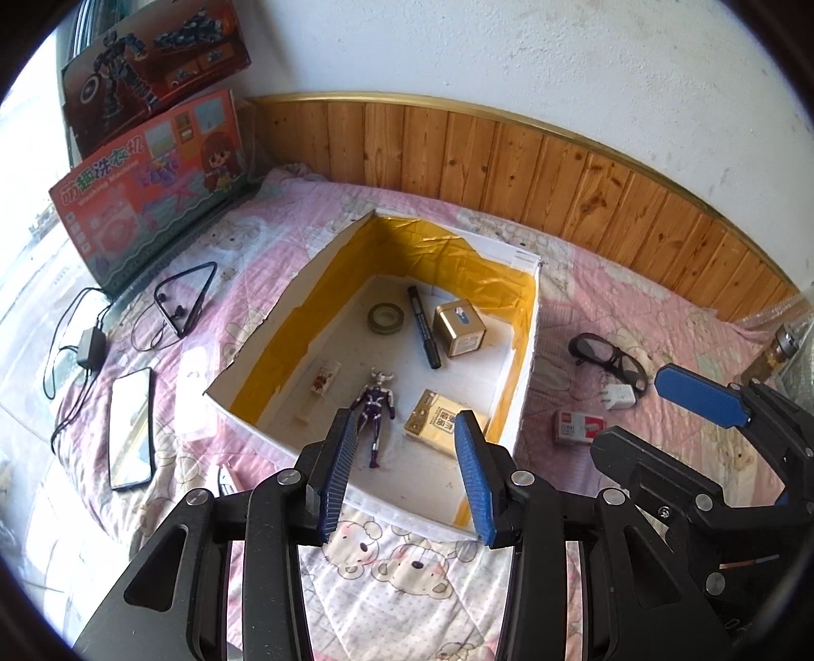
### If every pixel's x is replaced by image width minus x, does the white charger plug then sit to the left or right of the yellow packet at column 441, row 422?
Left.

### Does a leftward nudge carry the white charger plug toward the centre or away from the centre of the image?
Toward the centre.

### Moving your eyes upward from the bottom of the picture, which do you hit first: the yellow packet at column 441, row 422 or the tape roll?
The yellow packet.

